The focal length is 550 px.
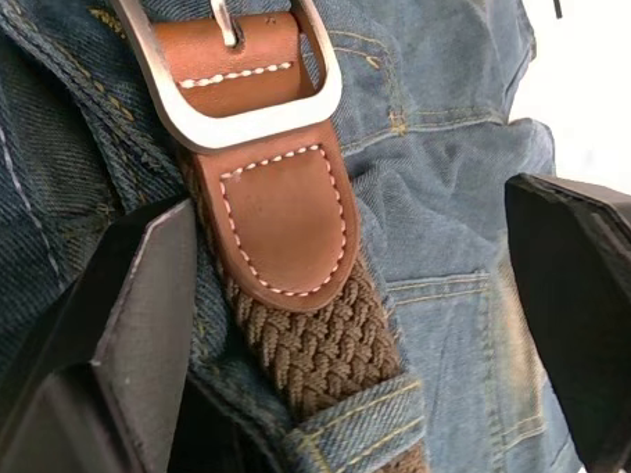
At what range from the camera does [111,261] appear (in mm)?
70

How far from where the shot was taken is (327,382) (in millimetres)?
104

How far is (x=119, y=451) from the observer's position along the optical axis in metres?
0.065

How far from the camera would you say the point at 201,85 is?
0.099m

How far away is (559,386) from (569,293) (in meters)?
0.015

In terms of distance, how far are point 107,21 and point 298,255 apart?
61 mm

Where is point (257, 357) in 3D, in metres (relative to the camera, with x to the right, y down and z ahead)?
(-0.011, 0.022, 0.103)

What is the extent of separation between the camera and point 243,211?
103 mm

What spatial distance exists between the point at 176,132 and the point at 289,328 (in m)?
0.042

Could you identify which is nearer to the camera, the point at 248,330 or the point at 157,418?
the point at 157,418

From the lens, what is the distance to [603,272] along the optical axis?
0.228 feet

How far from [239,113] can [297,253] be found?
2.9cm

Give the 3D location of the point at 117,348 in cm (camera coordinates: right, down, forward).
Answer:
(-2.3, 1.3, 6.2)

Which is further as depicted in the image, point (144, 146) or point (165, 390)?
point (144, 146)

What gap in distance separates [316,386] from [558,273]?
47 millimetres

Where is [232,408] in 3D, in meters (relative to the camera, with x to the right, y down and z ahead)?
(-0.015, 0.031, 0.100)

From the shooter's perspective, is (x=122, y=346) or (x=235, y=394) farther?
(x=235, y=394)

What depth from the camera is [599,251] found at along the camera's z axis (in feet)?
0.231

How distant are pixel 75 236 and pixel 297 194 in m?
0.043

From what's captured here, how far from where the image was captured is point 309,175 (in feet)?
0.366

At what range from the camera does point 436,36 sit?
10.09 inches
